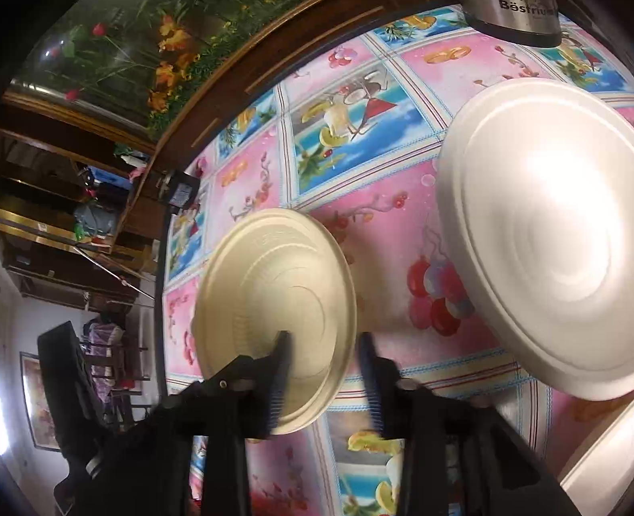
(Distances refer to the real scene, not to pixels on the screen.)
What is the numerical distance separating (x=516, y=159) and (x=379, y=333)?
5.15 inches

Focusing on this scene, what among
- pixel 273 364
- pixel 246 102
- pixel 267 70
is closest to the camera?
pixel 273 364

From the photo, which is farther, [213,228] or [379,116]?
[213,228]

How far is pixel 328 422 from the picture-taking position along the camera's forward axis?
0.144m

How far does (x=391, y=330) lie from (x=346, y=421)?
7.0 centimetres

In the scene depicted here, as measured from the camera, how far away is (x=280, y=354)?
0.350 feet

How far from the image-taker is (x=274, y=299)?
7.49 inches

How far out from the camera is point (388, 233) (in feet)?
0.509

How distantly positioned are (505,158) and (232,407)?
0.539ft

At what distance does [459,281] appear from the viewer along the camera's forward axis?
12.1 cm

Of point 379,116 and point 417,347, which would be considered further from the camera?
point 379,116

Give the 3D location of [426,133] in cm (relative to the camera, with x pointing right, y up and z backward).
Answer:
(8.0, 9.4, -15.4)

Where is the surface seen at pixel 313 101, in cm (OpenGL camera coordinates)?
(-0.4, 17.9, -24.0)

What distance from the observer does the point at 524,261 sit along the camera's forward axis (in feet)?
0.326

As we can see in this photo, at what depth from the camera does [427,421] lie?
0.190 feet

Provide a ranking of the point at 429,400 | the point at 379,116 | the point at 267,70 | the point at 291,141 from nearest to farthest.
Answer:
the point at 429,400 < the point at 379,116 < the point at 291,141 < the point at 267,70

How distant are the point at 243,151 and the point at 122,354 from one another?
3168 mm

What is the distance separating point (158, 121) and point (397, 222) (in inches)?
51.27

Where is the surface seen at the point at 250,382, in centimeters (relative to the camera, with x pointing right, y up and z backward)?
(-2.6, -4.8, -8.5)

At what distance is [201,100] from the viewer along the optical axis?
0.829 meters

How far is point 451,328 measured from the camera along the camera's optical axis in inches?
4.63

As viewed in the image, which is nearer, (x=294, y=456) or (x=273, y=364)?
(x=273, y=364)

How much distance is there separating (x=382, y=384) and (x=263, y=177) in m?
0.234
